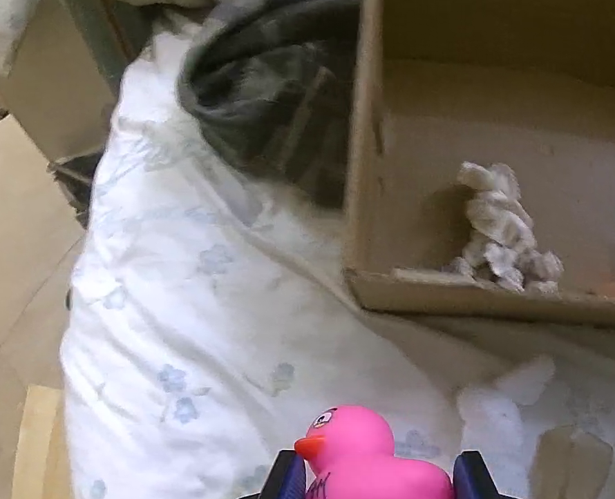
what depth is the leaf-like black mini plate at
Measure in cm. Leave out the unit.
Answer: Not in frame.
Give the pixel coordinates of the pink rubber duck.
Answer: (x=374, y=479)
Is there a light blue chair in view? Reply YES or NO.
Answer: NO.
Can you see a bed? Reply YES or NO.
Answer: YES.
